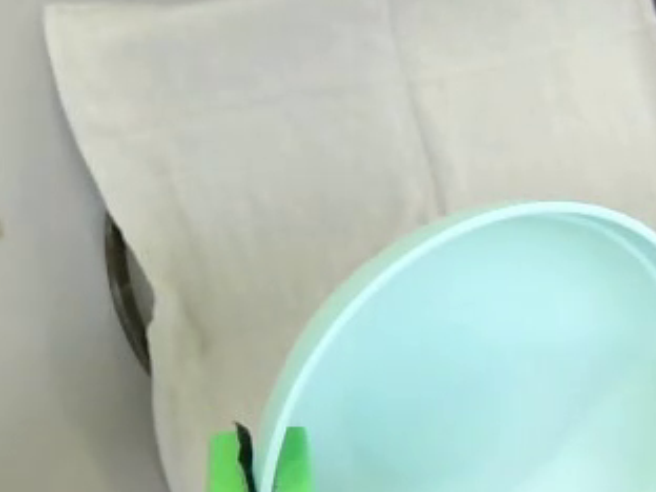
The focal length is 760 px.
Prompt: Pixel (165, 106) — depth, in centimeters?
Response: ~41.3 centimeters.

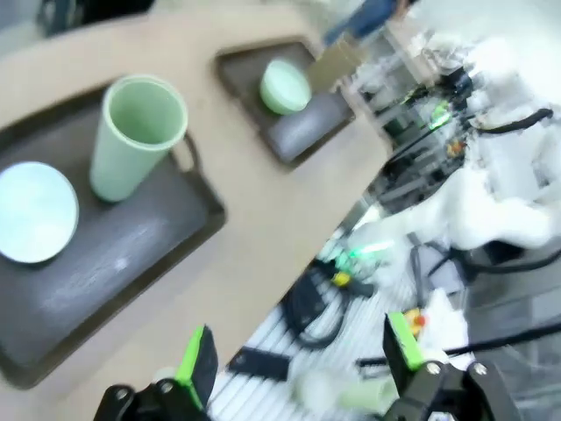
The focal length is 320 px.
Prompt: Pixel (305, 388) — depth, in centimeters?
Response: ~60.8 centimeters.

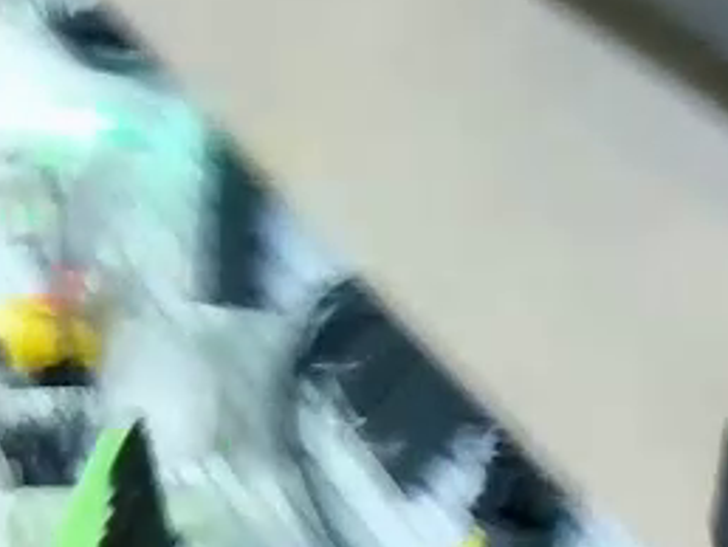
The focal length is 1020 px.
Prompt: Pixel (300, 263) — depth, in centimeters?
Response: ~70.2 centimeters.

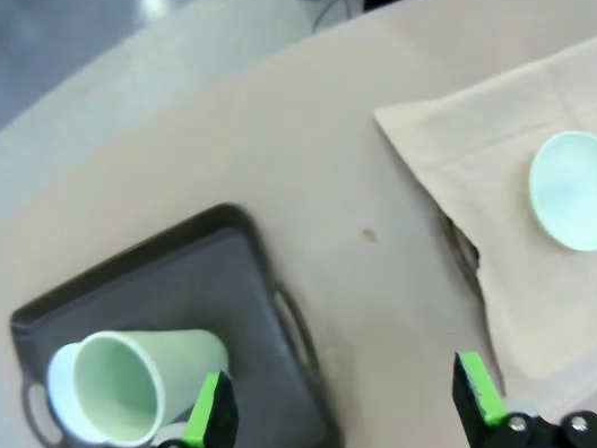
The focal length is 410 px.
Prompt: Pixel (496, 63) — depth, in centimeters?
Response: ~40.4 centimeters.

